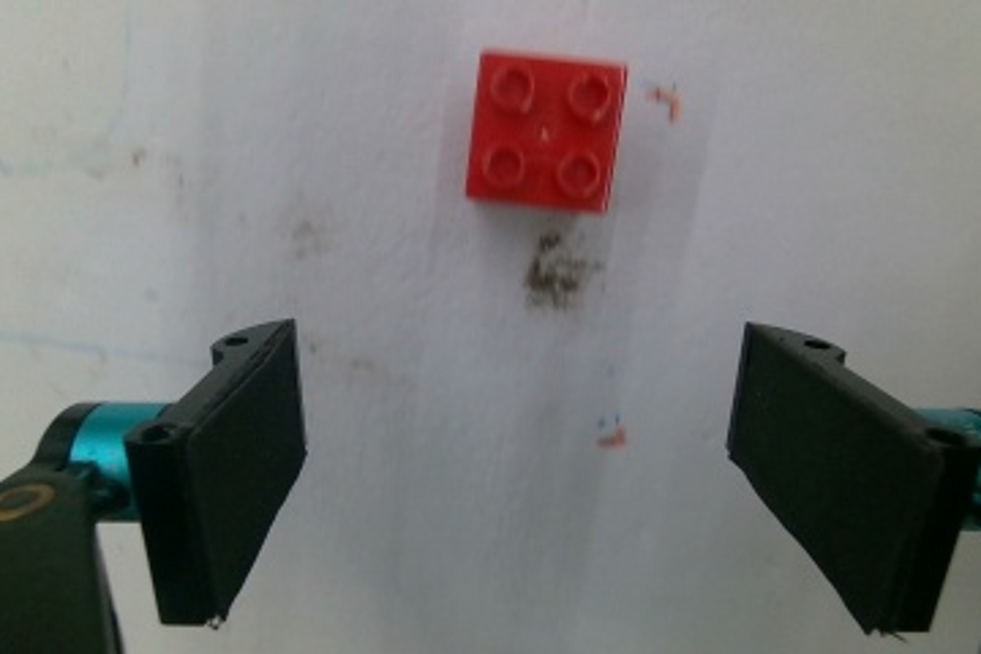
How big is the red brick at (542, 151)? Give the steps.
Actual span ~ 3.5 cm
Endpoints: (537, 205), (553, 59)
Span in pixels = sqrt((553 - 537)**2 + (205 - 59)**2) = 147 px
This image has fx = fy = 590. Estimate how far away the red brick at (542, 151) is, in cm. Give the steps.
Depth = focal length * actual span / span in pixels = 590 * 3.5 / 147 = 14.0 cm
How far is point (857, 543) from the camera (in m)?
0.076
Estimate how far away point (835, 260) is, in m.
0.171
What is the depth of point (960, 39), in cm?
15.8
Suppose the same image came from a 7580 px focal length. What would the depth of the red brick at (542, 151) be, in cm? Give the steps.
Depth = focal length * actual span / span in pixels = 7580 * 3.5 / 147 = 180.5 cm
